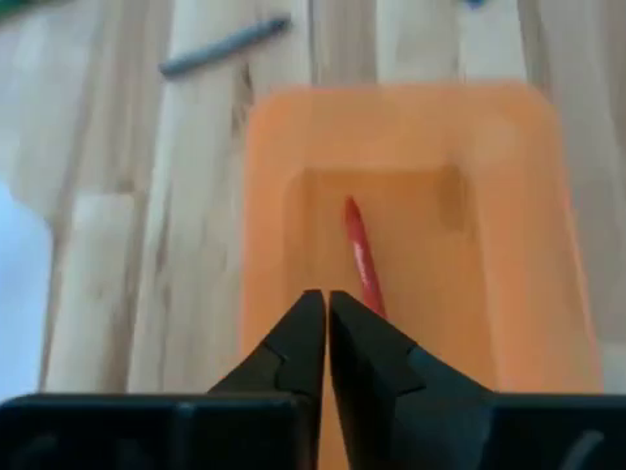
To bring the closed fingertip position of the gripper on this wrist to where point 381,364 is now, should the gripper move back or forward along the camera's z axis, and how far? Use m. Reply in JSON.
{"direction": "back", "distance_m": 0.043}

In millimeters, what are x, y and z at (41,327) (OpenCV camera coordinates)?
(-148, 50, 221)

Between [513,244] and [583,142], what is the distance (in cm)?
7.5

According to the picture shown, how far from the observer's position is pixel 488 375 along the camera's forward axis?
8.32 inches

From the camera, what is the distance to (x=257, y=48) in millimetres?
264

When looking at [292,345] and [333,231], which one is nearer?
[292,345]

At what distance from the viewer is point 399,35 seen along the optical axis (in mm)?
264

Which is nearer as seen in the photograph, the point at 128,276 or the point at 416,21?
the point at 128,276

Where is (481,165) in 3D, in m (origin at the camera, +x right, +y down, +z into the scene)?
(0.094, -0.039, 0.241)

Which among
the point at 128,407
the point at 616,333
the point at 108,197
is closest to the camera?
the point at 128,407

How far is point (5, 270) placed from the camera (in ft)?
0.643

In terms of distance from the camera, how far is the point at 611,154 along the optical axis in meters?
0.241

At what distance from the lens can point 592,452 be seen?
3.8 centimetres

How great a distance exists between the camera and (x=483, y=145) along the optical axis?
0.233m

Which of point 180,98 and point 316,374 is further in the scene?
point 180,98

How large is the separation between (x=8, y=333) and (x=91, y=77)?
0.528ft

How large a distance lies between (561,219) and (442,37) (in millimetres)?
130

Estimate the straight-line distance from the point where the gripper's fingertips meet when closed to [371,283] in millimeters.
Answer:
114

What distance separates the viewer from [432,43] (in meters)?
0.262

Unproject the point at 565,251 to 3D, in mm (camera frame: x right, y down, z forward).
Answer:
(133, 9, 227)

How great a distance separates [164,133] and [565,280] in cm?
23.7

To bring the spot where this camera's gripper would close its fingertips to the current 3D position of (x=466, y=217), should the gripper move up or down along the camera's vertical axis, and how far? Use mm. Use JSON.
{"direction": "up", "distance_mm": 30}

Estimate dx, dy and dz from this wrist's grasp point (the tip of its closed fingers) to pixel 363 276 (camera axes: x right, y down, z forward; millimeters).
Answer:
(21, 2, 114)

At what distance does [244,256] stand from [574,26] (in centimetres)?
24.3

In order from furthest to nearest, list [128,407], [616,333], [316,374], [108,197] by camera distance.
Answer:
[108,197], [616,333], [316,374], [128,407]

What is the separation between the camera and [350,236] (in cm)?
23.0

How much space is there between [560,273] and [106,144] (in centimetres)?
26.5
